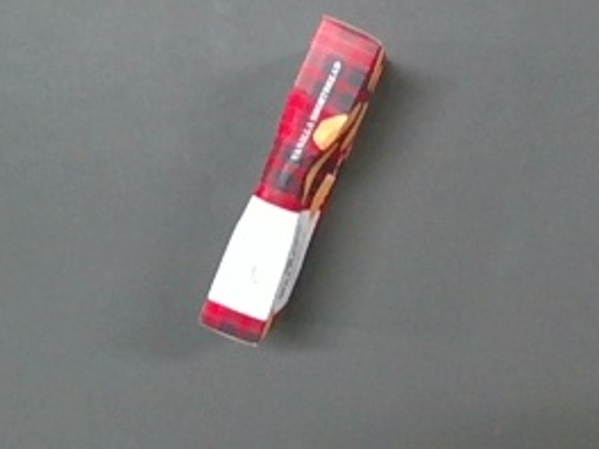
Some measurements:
Operator: For this image, determine the depth of the spot at (536, 191). Answer in cm. Number only.
Robot: 64.7
Operator: If I'm looking through this camera, how far away is the spot at (557, 39)? Answer in cm. Number only.
Robot: 63.8
Operator: Could you estimate how far the spot at (207, 69) is from the camera? Answer in cm. Number only.
Robot: 66.6
